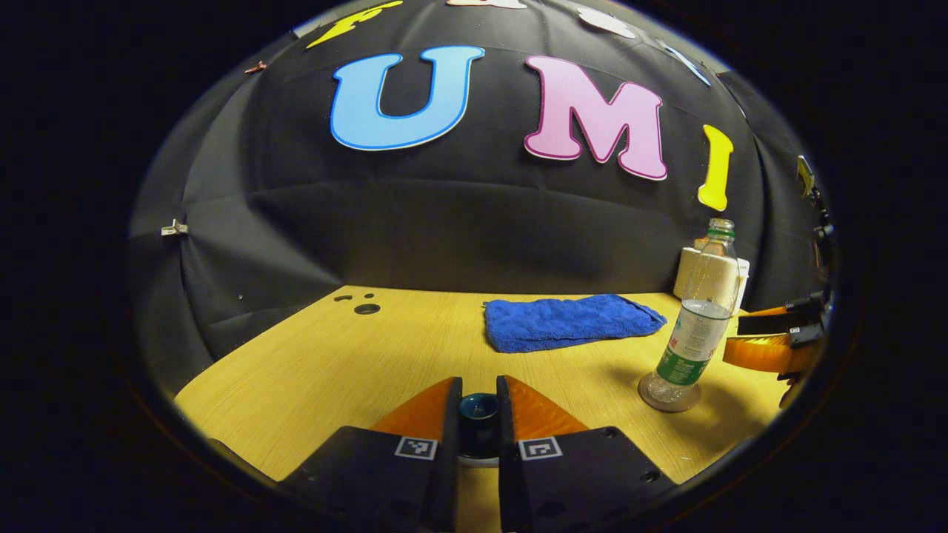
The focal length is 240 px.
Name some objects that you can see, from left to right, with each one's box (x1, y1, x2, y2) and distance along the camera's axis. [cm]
- dark blue cup: [459, 393, 499, 459]; 10.2 cm
- blue cloth: [484, 295, 667, 353]; 36.9 cm

